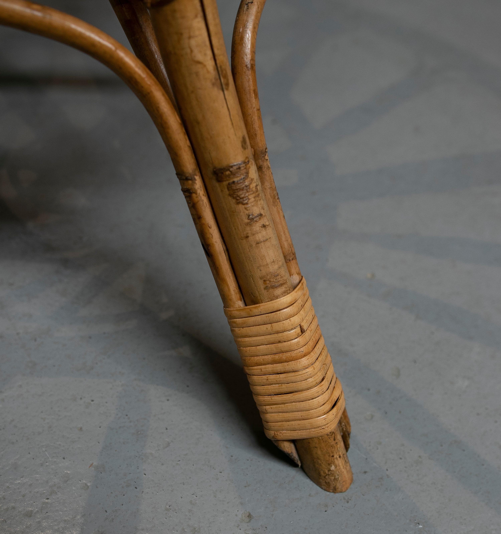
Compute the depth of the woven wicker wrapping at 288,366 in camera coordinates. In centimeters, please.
Close to 41.6 cm.
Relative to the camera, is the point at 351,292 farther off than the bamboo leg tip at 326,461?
Yes
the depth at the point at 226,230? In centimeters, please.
It's 40.5 cm away.
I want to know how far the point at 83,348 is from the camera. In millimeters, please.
Somewhere near 521 mm.
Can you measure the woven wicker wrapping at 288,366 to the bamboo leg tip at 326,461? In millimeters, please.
Approximately 70 mm.
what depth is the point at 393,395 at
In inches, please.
Approximately 19.8 in.
